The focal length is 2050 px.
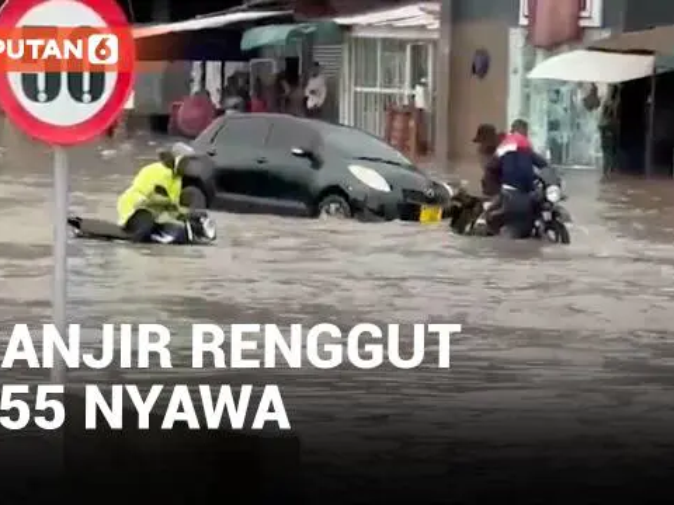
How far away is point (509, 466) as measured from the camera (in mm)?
8449

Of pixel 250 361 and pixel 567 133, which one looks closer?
pixel 250 361

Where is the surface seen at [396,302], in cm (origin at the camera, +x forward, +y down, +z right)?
(1499, 36, 44)

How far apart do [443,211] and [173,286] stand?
742 cm

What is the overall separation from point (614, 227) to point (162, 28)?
23.5 metres

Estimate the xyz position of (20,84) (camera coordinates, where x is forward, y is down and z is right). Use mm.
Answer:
(7205, -588, -1109)

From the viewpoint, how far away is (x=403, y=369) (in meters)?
11.5

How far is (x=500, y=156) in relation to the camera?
20114 millimetres

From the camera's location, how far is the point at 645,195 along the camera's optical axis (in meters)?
28.1

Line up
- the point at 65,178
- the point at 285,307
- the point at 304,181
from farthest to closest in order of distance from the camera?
the point at 304,181 → the point at 285,307 → the point at 65,178

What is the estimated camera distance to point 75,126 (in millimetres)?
7174

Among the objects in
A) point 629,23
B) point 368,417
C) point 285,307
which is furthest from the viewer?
point 629,23

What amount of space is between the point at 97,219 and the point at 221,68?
28910mm

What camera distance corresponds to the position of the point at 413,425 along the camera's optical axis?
31.1 feet

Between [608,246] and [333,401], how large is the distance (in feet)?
33.7

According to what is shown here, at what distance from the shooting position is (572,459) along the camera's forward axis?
8.58m

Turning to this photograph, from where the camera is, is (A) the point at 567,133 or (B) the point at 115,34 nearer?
(B) the point at 115,34

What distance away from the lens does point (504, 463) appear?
8.50 m

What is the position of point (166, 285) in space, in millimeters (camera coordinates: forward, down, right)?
(15683, 252, -1303)

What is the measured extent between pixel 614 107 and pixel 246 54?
13.4 m

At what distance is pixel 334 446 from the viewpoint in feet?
29.2

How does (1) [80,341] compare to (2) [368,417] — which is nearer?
(2) [368,417]

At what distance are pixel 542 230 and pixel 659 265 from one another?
213cm
